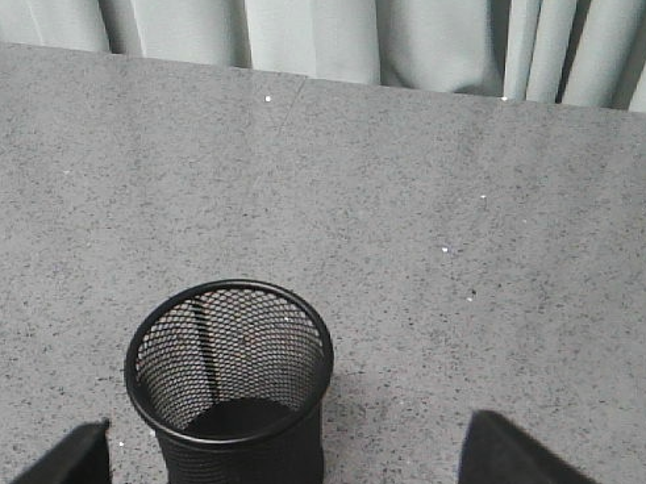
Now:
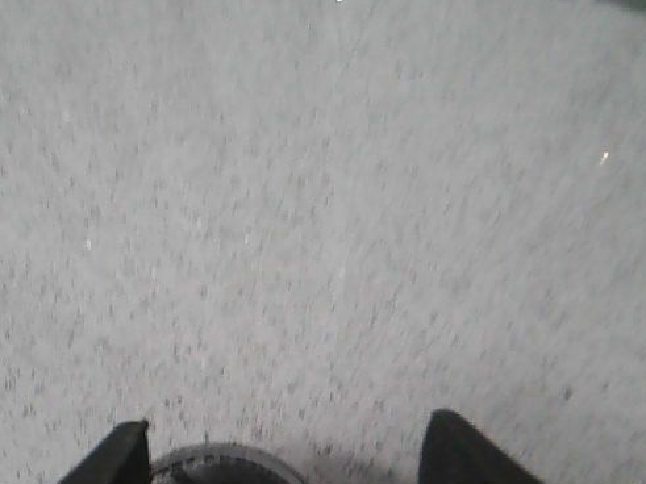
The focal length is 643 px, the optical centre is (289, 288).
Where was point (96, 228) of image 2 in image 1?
[96, 234]
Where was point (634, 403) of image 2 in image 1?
[517, 298]
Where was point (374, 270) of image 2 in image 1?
[316, 241]
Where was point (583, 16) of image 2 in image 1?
[438, 99]
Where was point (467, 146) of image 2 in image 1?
[372, 170]
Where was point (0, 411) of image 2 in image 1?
[22, 352]
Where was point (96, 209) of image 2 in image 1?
[95, 223]
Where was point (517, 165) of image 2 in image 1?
[409, 177]
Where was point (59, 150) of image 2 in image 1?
[62, 192]
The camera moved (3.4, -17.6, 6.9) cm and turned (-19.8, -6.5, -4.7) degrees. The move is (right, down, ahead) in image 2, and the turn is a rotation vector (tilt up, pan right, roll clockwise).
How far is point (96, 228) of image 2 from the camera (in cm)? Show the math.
In image 1: (96, 234)
Lens distortion: small
With the camera's turn undone = (96, 234) rotated by (19.8, 6.5, 4.7) degrees = (174, -16)
Shift in y = -16 − 228 = -244 px
Pixels from centre = -16 − 288 = -304 px
Depth = (focal length × move down − pixels from centre × move ahead) / shift = (643 × (-17.6) − (-304) × 6.9) / (-244) = (-11316.8 − (-2097.6)) / (-244) = -9219.2 / (-244) = 37.8 cm
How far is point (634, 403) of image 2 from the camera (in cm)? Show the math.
In image 1: (517, 298)
Lens distortion: small
With the camera's turn undone = (517, 298) rotated by (19.8, 6.5, 4.7) degrees = (626, 87)
Shift in y = 87 − 403 = -316 px
Pixels from centre = 87 − 288 = -201 px
Depth = (focal length × move down − pixels from centre × move ahead) / shift = (643 × (-17.6) − (-201) × 6.9) / (-316) = (-11316.8 − (-1386.9)) / (-316) = -9929.9 / (-316) = 31.4 cm
